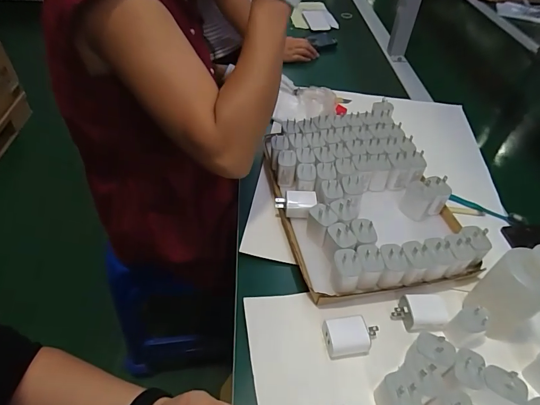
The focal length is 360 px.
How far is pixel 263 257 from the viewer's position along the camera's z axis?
0.52 m

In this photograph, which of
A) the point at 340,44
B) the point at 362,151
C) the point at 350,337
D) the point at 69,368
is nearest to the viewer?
the point at 69,368

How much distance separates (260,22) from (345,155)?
245 mm

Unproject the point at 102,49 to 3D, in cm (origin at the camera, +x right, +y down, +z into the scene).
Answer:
(-20.8, -19.0, 44.6)

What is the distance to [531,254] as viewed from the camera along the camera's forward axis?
0.39m

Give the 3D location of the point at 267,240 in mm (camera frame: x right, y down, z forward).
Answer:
(-4, 57, 542)

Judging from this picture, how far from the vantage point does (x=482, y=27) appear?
1.54m

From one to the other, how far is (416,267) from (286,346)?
0.19 m

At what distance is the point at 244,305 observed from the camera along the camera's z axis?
46.0cm

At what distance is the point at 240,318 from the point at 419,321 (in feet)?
0.73

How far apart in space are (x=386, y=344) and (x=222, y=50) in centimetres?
85.5

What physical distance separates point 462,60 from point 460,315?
5.569 ft

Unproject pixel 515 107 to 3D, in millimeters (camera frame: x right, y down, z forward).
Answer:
(780, -303, 1144)

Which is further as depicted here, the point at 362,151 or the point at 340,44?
the point at 340,44

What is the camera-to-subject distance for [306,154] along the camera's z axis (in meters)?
0.59

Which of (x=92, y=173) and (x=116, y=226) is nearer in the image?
(x=92, y=173)

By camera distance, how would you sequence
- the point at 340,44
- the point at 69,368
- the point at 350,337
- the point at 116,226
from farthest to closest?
the point at 340,44
the point at 116,226
the point at 350,337
the point at 69,368

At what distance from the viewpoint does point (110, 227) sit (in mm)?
670

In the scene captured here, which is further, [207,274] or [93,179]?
[207,274]

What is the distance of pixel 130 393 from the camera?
35.0cm

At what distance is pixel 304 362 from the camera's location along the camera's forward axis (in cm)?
44.7

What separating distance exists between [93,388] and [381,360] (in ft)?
1.06

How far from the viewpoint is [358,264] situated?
446mm
